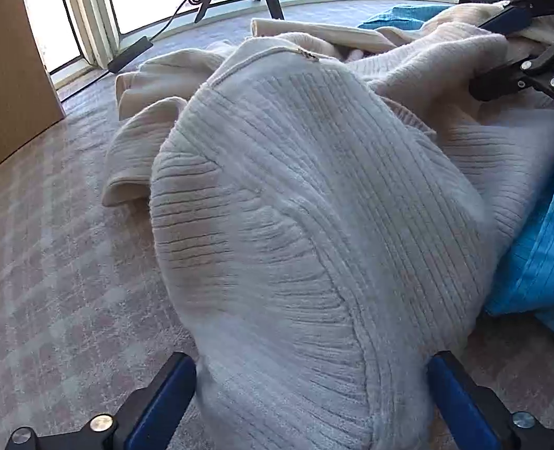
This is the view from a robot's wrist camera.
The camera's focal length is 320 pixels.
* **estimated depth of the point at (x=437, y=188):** 0.10 m
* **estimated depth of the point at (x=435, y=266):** 0.10 m
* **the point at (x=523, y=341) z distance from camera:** 0.12 m
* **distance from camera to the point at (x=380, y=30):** 0.28 m
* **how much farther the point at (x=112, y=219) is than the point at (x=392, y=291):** 0.10 m
